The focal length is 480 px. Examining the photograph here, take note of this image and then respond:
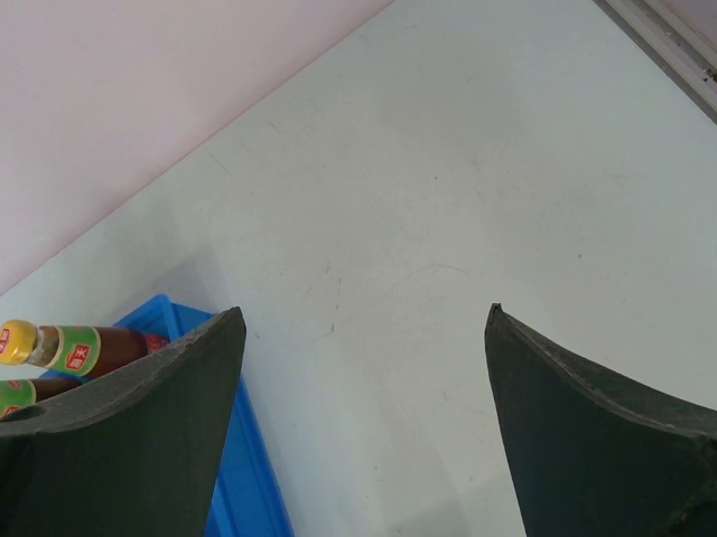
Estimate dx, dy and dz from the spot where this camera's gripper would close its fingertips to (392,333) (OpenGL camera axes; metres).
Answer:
(0.030, -0.043, -0.293)

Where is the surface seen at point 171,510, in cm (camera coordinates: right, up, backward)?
(-3.6, -4.7, -9.4)

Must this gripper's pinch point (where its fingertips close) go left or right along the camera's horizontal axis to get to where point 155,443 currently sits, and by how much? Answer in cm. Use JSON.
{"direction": "left", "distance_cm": 3.8}

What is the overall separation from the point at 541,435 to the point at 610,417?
0.03 m

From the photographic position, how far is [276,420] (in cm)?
46.9

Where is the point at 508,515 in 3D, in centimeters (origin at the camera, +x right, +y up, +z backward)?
(11.5, -19.0, -36.8)

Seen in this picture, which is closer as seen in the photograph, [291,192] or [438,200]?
[438,200]

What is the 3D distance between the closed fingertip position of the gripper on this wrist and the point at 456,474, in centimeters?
29.2

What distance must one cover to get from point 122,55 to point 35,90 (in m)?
0.09

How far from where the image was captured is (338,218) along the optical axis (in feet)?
1.64

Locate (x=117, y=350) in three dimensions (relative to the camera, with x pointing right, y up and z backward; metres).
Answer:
(-0.208, -0.071, -0.419)

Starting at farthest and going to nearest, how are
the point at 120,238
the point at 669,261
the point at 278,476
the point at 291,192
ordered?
the point at 120,238 → the point at 291,192 → the point at 278,476 → the point at 669,261

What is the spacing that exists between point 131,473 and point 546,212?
15.70 inches

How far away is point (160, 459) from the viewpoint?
8.9 cm

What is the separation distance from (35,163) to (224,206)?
220mm

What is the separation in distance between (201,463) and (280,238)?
42.4cm

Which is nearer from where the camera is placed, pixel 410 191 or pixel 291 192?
pixel 410 191

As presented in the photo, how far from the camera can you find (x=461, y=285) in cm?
42.8

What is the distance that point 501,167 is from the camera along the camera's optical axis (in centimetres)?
44.2

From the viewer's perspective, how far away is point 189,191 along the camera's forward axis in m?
0.60

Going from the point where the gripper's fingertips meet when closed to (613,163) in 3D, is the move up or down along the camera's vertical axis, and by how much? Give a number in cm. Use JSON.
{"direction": "up", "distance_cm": 10.5}

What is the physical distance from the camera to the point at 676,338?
349mm

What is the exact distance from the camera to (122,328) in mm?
444

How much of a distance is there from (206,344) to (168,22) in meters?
0.48

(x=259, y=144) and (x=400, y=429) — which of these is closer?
(x=400, y=429)

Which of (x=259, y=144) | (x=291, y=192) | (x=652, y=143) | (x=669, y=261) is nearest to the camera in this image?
(x=669, y=261)

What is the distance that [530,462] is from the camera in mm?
109
